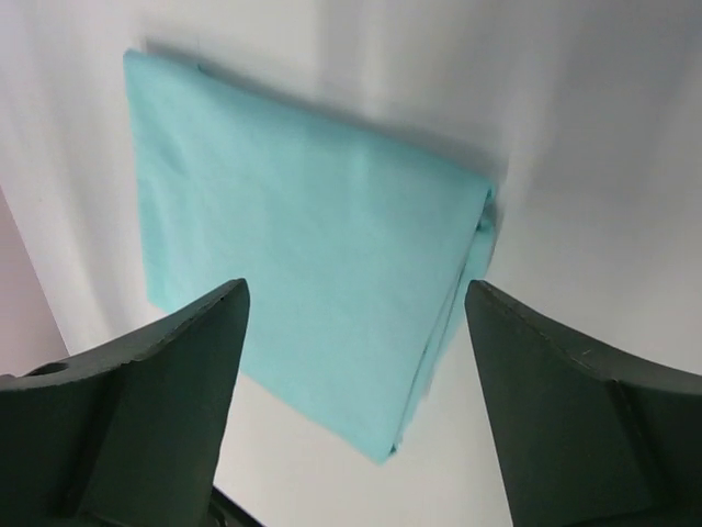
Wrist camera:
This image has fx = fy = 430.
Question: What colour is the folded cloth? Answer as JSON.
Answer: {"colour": "teal"}

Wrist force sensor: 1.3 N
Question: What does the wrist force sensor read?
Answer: The wrist force sensor reads 1.3 N.

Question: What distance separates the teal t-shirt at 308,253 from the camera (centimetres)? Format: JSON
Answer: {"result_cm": 26.1}

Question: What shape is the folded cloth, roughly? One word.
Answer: Rectangular

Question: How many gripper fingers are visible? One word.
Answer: Two

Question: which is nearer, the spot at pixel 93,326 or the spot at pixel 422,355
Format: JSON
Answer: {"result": "spot at pixel 422,355"}

